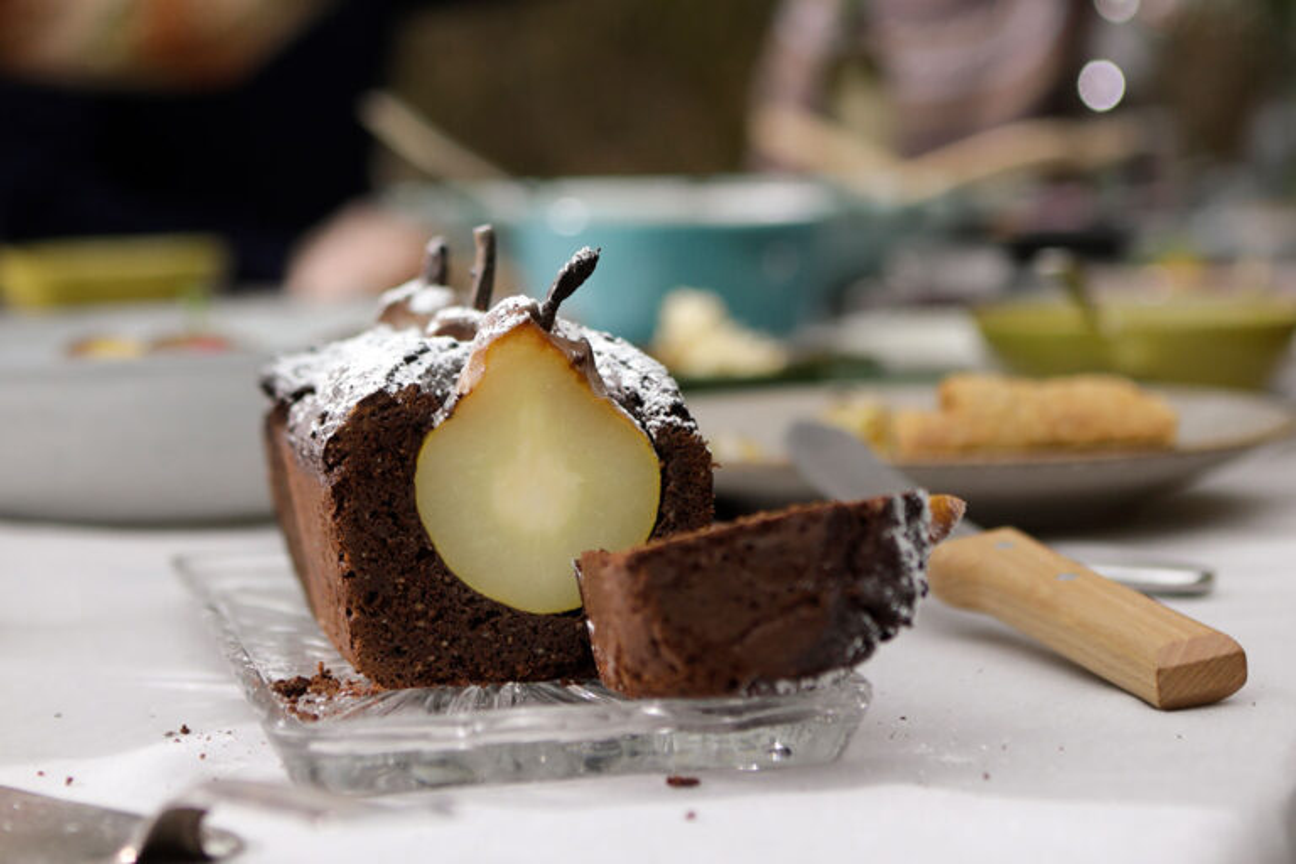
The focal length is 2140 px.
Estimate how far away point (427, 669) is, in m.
0.591
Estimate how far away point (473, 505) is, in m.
0.580
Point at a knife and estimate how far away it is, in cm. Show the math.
Position in the image: (1043, 591)
Opposite edges: (787, 442), (1232, 692)
Size in pixels = √((1232 − 787)² + (692 − 442)²) = 510 px
True size ≈ 14.5 cm
Depth = focal length × true size ÷ size in pixels = 2140 × 14.5 ÷ 510 = 60.8 cm
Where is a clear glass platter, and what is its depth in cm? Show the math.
Position in the image: (490, 712)
Opposite edges: (237, 672), (834, 758)
Size in pixels = √((834 − 237)² + (758 − 672)²) = 603 px
True size ≈ 14.7 cm
Depth = focal length × true size ÷ size in pixels = 2140 × 14.7 ÷ 603 = 52.2 cm
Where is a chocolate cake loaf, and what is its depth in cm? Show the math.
Position in the image: (483, 493)
Opposite edges: (301, 577), (665, 372)
Size in pixels = √((665 − 301)² + (577 − 372)²) = 418 px
True size ≈ 11.4 cm
Depth = focal length × true size ÷ size in pixels = 2140 × 11.4 ÷ 418 = 58.4 cm
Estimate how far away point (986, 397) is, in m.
0.788
